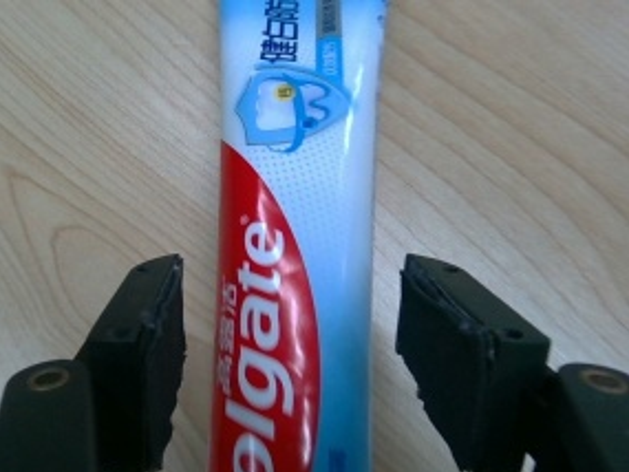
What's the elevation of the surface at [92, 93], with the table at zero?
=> ~0.0 inches
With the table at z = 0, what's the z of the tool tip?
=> ~1.2 inches
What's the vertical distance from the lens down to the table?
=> ~5.5 inches
